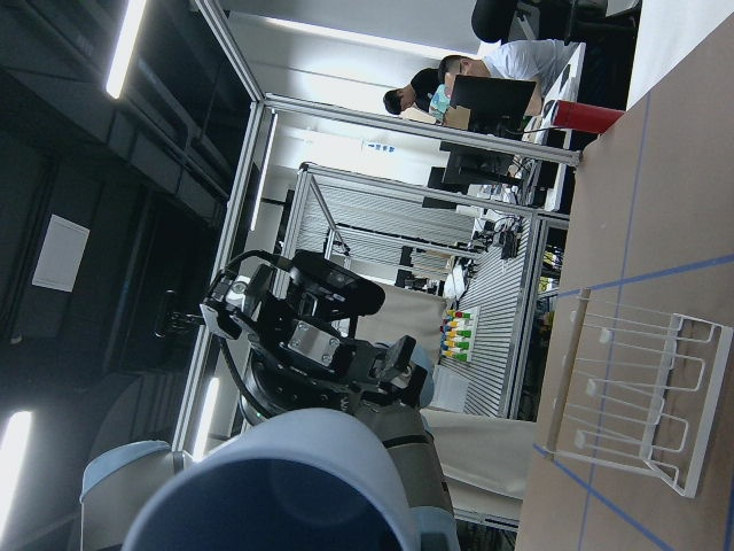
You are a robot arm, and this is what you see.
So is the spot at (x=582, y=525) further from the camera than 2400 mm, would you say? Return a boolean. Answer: false
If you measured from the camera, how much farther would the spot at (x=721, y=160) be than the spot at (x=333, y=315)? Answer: 266 mm
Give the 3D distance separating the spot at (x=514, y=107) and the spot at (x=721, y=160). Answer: 1554 mm
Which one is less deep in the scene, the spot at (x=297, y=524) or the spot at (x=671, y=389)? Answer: the spot at (x=297, y=524)
